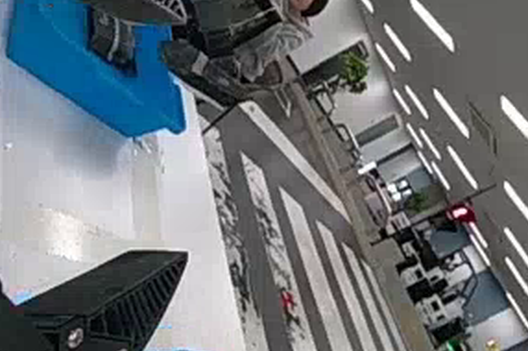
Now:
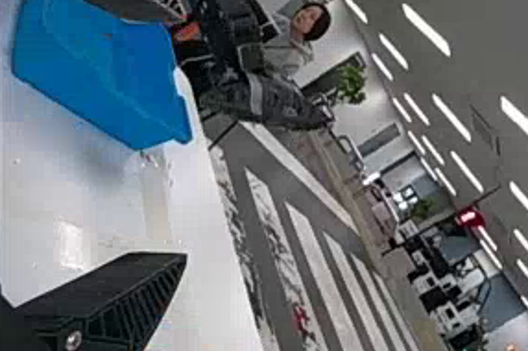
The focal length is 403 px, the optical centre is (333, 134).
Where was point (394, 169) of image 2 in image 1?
[390, 160]
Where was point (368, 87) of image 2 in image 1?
[370, 77]
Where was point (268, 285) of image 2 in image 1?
[257, 269]
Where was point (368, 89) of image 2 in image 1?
[369, 79]
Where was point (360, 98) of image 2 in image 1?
[362, 87]
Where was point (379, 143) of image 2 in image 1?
[377, 133]
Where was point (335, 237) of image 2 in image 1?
[327, 225]
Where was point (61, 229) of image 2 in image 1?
[54, 220]
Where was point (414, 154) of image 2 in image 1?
[411, 146]
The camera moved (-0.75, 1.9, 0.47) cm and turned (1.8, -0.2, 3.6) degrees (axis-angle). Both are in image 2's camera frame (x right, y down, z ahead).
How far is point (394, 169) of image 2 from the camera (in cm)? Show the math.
Same point in image 1: (390, 160)
Lens distortion: small
With the camera's turn undone = (390, 160) rotated by (-1.8, 0.2, -3.6) degrees = (393, 169)
Parallax in x = 393 − 394 = -1 px, too small to triangulate
Depth ≈ 885.0 cm
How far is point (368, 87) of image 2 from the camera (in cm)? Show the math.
Same point in image 1: (370, 77)
Lens distortion: small
With the camera's turn undone = (370, 77) rotated by (-1.8, 0.2, -3.6) degrees = (368, 88)
Parallax in y = 88 − 87 = 1 px, too small to triangulate
Depth ≈ 854.6 cm
